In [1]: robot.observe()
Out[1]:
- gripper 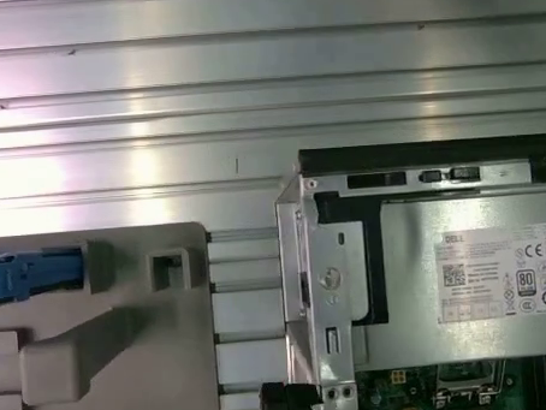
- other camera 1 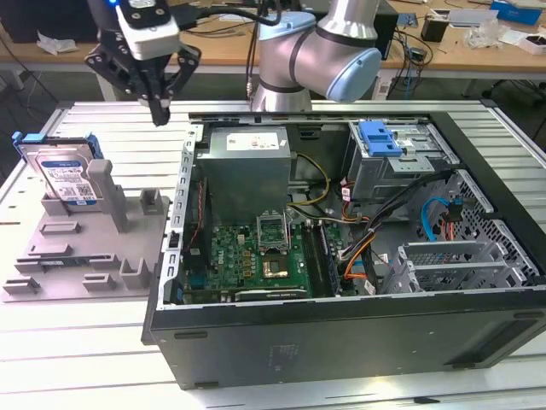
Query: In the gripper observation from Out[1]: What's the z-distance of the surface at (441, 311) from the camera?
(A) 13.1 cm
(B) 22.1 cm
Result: (B) 22.1 cm
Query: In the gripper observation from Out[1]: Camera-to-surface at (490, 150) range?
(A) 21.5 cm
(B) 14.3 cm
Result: (A) 21.5 cm
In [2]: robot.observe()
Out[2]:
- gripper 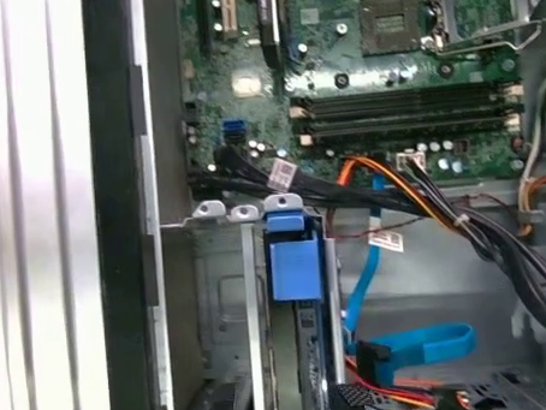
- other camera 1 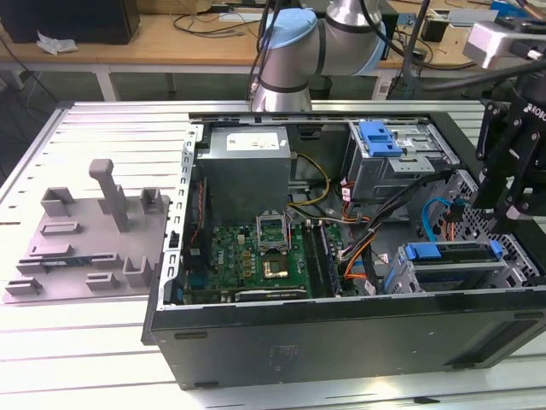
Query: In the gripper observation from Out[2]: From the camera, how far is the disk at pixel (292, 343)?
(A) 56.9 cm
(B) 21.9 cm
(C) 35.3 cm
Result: (B) 21.9 cm
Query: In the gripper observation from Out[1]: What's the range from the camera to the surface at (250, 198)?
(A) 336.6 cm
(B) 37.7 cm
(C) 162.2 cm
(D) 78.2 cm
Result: (B) 37.7 cm
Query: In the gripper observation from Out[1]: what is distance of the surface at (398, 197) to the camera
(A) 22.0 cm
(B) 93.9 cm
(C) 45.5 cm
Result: (A) 22.0 cm
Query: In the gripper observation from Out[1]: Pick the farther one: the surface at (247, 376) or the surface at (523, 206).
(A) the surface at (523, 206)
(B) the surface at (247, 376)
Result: (B) the surface at (247, 376)
